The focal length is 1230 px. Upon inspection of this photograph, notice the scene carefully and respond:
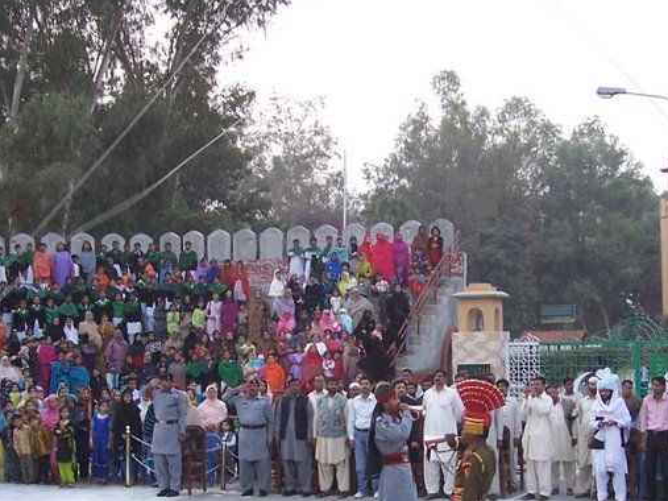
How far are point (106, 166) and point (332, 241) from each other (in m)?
10.2

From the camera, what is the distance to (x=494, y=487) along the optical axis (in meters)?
17.1

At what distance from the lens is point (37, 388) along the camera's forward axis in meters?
21.6

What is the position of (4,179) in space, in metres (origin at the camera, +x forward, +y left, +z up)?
(32.51, 8.48, 1.80)

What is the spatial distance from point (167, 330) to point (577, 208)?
31.1 m

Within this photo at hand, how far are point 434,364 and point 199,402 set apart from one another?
6.47m

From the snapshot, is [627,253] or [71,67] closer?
[71,67]

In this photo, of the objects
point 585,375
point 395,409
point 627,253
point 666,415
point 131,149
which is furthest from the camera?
point 627,253

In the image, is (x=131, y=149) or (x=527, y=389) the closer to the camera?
(x=527, y=389)

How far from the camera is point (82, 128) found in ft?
107

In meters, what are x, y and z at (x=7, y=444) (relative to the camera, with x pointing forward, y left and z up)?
(19.65, 5.14, -3.07)

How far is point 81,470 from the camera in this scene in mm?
19233

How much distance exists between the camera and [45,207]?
107 feet

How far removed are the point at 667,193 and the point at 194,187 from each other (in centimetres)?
1795

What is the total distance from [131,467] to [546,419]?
6.59 m

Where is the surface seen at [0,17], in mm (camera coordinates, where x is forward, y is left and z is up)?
(34747, 9112, 6359)

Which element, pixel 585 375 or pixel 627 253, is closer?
pixel 585 375

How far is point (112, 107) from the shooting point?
34777 millimetres

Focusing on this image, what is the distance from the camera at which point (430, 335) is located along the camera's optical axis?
967 inches

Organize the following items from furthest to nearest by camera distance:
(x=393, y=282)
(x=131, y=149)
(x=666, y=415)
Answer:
(x=131, y=149) → (x=393, y=282) → (x=666, y=415)

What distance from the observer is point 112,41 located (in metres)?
36.1

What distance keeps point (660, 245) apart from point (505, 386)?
3129 cm

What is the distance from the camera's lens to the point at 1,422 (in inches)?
747
